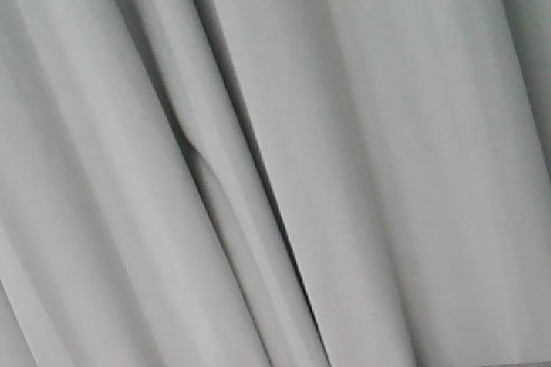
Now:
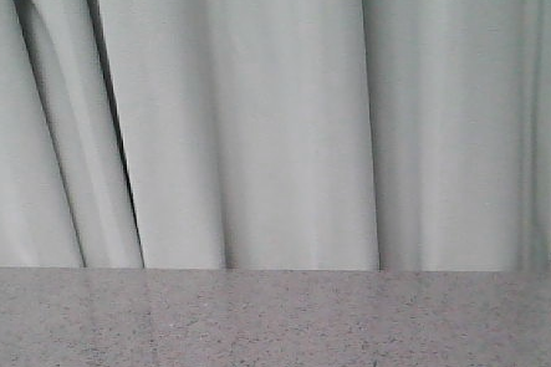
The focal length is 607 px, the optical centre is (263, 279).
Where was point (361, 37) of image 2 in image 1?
[532, 123]
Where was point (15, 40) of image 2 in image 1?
[189, 189]
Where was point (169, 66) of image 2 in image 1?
[333, 189]
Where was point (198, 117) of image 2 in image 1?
[367, 229]
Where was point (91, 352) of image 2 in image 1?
out of view
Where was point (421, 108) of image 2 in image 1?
out of view
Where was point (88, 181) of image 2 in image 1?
[269, 301]
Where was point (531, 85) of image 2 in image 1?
out of view
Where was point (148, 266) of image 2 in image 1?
out of view
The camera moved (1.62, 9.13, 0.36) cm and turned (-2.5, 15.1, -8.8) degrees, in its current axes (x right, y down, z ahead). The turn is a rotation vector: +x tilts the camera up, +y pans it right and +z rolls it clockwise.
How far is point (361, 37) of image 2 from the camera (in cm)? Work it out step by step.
Same point in image 1: (532, 123)
Lens distortion: small
Without the rotation = (532, 123) rotated by (2.5, -15.1, 8.8) degrees = (380, 137)
Disparity in y = 137 - 37 = 100 px
Pixels from centre = 137 - 279 = -142 px
Depth = (focal length * move down - pixels from centre * move ahead) / disparity = (607 * 9.13 - (-142) * 0.36) / 100 = (5541.91 - (-51.12)) / 100 = 5593.03 / 100 = 55.9 cm
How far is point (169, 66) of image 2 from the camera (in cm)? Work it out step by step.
Same point in image 1: (333, 189)
Lens distortion: small
Without the rotation = (333, 189) rotated by (2.5, -15.1, 8.8) degrees = (188, 161)
Disparity in y = 161 - 66 = 95 px
Pixels from centre = 161 - 279 = -118 px
Depth = (focal length * move down - pixels from centre * move ahead) / disparity = (607 * 9.13 - (-118) * 0.36) / 95 = (5541.91 - (-42.48)) / 95 = 5584.39 / 95 = 58.8 cm
